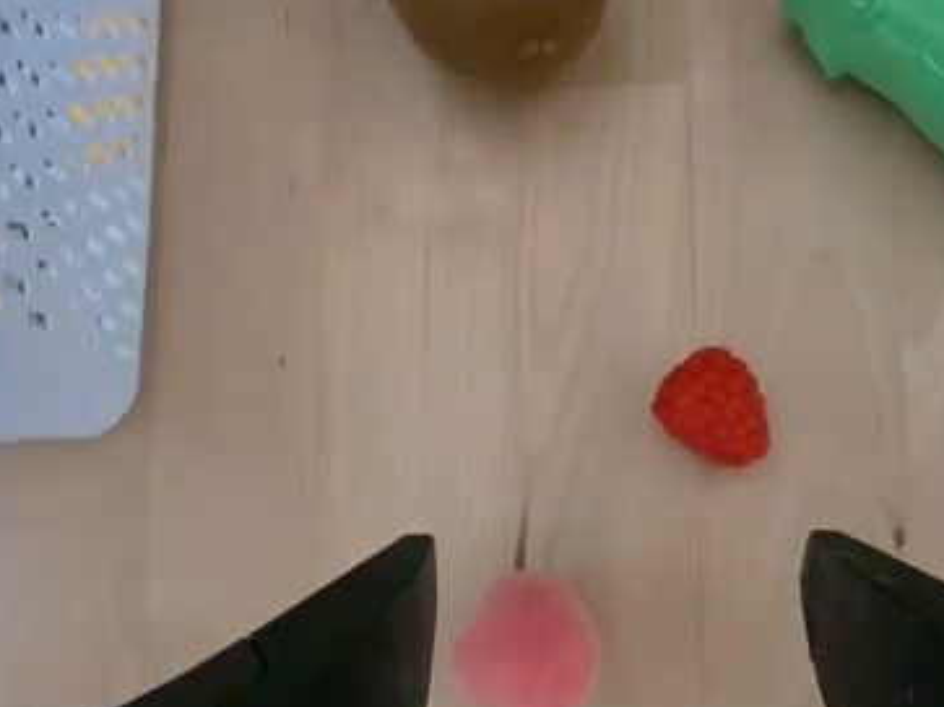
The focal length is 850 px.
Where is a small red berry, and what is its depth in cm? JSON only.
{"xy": [713, 404], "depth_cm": 18.4}
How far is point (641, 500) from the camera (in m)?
0.198
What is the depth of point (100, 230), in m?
0.194
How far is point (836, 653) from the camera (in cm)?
8.8
